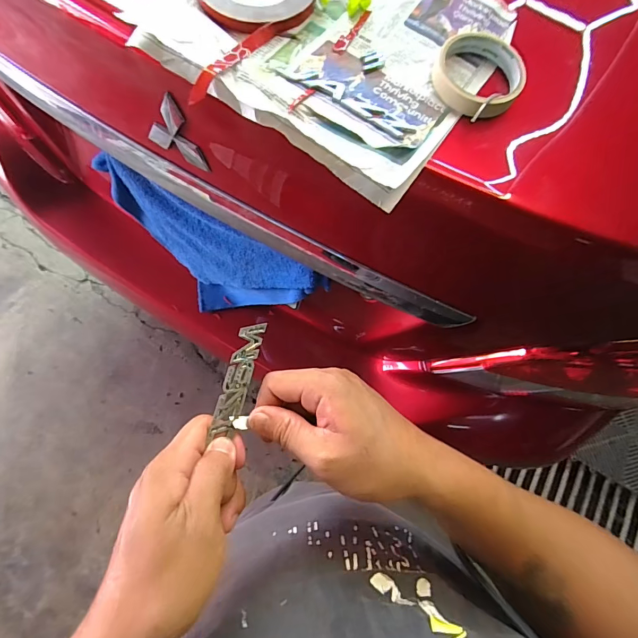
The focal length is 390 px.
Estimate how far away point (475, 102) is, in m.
0.38
